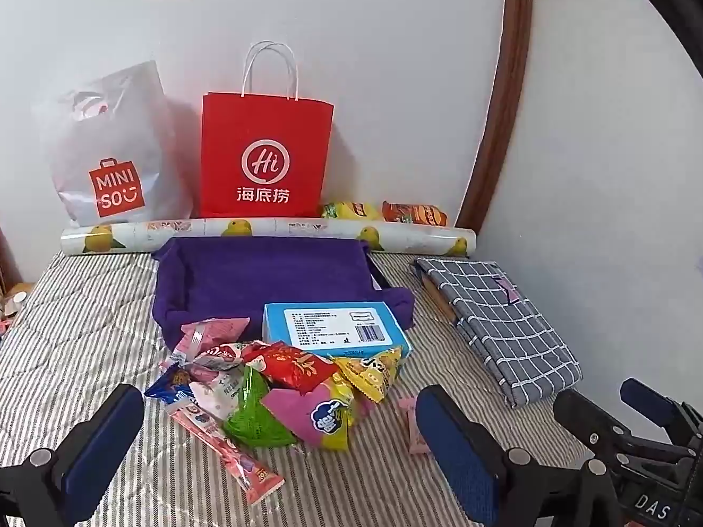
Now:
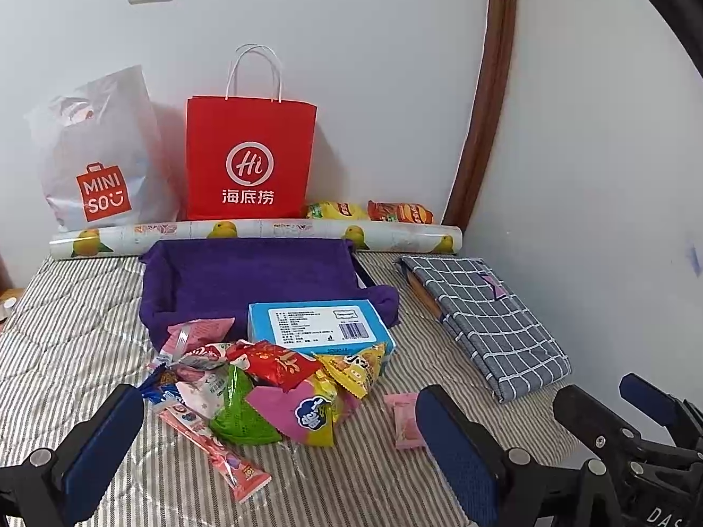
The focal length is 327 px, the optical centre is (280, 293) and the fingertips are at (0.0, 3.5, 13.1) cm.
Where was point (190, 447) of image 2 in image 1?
[203, 448]
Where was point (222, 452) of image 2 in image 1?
[236, 455]
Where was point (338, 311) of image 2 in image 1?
[354, 313]
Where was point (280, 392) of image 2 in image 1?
[297, 395]
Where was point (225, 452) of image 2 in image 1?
[238, 454]
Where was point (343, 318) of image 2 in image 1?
[360, 320]
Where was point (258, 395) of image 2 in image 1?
[274, 398]
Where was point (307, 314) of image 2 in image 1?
[324, 315]
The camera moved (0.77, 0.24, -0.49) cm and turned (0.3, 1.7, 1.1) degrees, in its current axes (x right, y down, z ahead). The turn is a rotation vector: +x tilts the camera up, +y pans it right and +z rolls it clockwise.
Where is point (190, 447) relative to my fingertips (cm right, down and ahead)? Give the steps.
In image 1: (203, 448)
Lens distortion: too large to triangulate
Depth ≈ 28.1 cm
Right of the camera ≈ -8.6 cm
Down from the camera ≈ 14.8 cm
From the fingertips = (right, down, depth) - fingertips = (-8.6, 14.8, 28.1) - (0.0, 3.5, 13.1) = (-8.6, 11.3, 15.0) cm
Between the fingers? no
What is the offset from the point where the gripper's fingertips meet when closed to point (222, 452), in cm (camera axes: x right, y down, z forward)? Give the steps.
In image 1: (236, 455)
Lens distortion: too large to triangulate
Depth ≈ 25.7 cm
Right of the camera ≈ -5.0 cm
Down from the camera ≈ 13.9 cm
From the fingertips = (right, down, depth) - fingertips = (-5.0, 13.9, 25.7) - (0.0, 3.5, 13.1) = (-5.0, 10.4, 12.6) cm
Between the fingers? no
